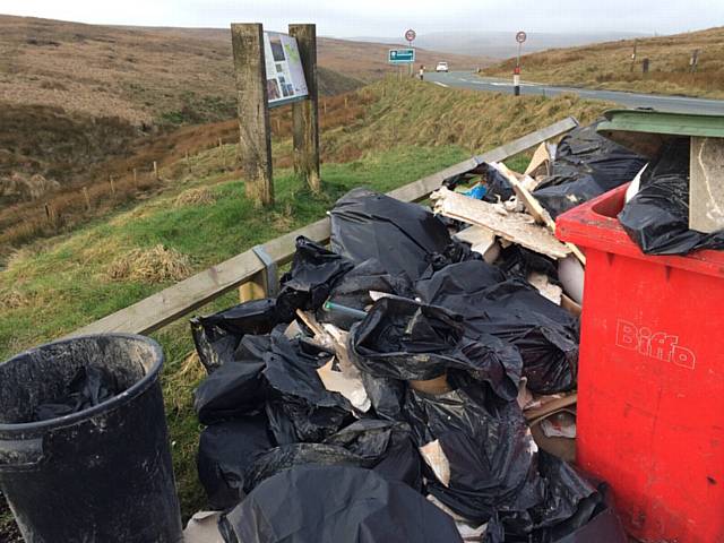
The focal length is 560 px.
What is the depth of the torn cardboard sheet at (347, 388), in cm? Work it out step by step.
Edge pixels: (319, 368), (371, 406)
True span ≈ 29.0 cm
Apparent span = √((371 - 319)² + (406 - 368)²) = 64 px
Depth = focal length × true span / apparent span = 560 × 29.0 / 64 = 253.8 cm
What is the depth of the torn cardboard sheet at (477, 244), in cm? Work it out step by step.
Edge pixels: (460, 230), (497, 258)
True span ≈ 30.0 cm
Apparent span = √((497 - 460)² + (258 - 230)²) = 46 px
Depth = focal length × true span / apparent span = 560 × 30.0 / 46 = 365.2 cm
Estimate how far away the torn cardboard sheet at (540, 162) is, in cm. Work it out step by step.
Edge pixels: (550, 143), (533, 177)
True span ≈ 36.3 cm
Apparent span = √((550 - 533)² + (177 - 143)²) = 38 px
Depth = focal length × true span / apparent span = 560 × 36.3 / 38 = 534.9 cm
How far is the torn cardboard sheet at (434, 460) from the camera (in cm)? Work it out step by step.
Edge pixels: (425, 444), (448, 486)
True span ≈ 18.7 cm
Apparent span = √((448 - 425)² + (486 - 444)²) = 48 px
Depth = focal length × true span / apparent span = 560 × 18.7 / 48 = 218.2 cm
